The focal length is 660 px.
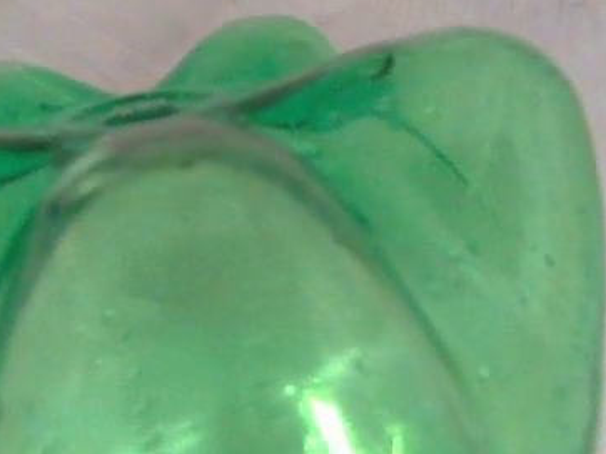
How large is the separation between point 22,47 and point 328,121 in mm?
70

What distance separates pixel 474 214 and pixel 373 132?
34 millimetres

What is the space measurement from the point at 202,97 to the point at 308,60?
25 mm

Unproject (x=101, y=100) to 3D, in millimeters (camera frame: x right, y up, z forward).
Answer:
(-46, 28, 146)

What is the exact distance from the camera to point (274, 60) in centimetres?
15.1

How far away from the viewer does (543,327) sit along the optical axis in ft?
0.579

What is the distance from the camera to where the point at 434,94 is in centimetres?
16.1

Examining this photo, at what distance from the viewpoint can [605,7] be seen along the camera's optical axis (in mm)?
161

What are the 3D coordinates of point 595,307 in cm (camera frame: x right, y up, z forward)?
(7.7, -2.2, 17.9)

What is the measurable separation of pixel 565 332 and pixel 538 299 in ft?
0.042

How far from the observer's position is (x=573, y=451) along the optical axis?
18.5 cm

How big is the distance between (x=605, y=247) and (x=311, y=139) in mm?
83

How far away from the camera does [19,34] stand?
0.460 feet

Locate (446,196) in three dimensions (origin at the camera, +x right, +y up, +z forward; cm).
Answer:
(3.5, 0.7, 16.5)

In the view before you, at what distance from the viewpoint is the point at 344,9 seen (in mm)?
151

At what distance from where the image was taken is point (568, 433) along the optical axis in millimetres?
184

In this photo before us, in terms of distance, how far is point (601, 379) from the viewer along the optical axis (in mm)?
184
